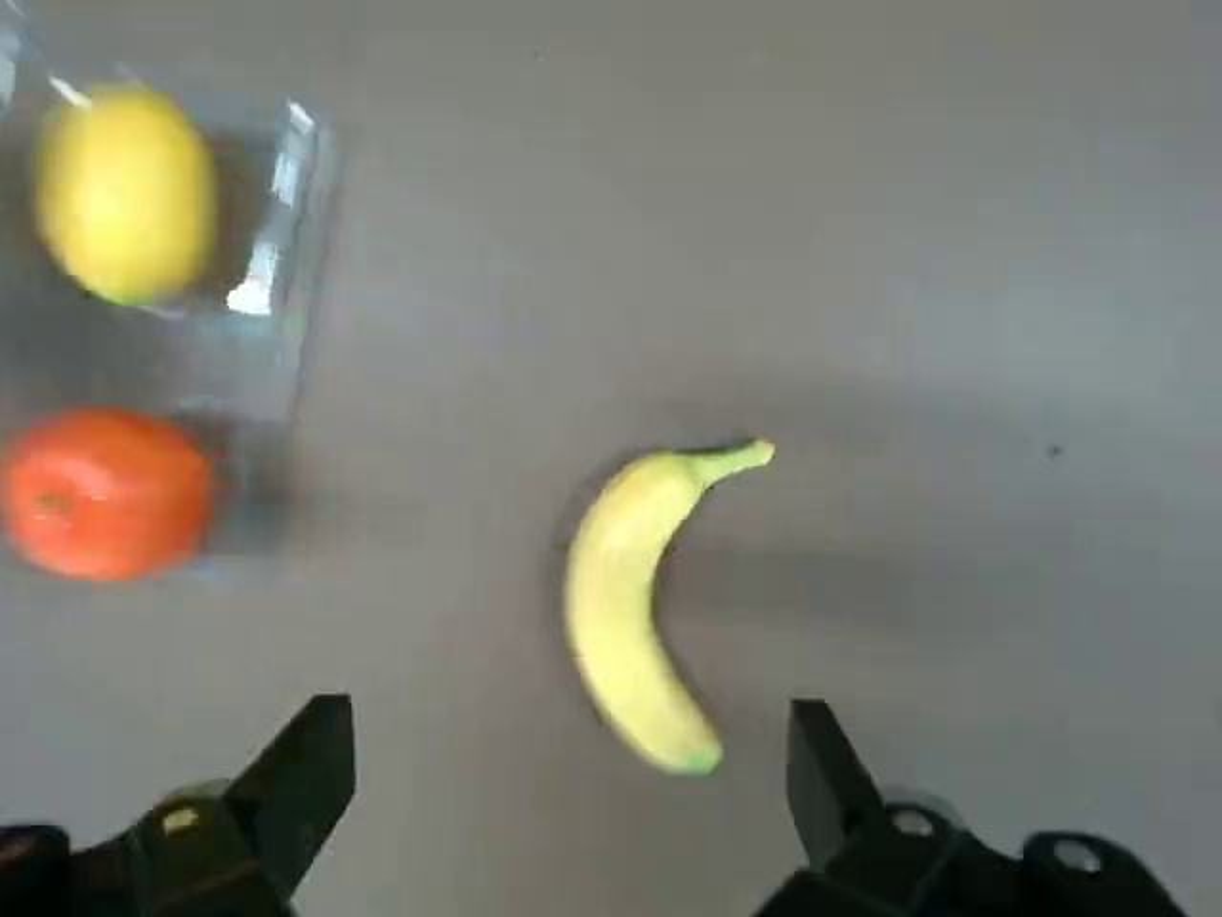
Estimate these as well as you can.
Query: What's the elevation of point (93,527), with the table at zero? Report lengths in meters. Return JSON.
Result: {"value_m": 0.073}
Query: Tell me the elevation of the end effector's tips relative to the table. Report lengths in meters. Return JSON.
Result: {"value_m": 0.210}
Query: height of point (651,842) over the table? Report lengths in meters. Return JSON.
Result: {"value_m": 0.000}
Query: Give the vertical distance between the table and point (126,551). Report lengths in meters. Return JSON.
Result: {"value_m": 0.064}
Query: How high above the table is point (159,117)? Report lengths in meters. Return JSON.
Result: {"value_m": 0.056}
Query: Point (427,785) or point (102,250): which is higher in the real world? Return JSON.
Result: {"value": "point (102,250)"}
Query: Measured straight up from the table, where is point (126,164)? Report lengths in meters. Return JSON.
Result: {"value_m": 0.068}
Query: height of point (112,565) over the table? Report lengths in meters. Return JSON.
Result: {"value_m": 0.063}
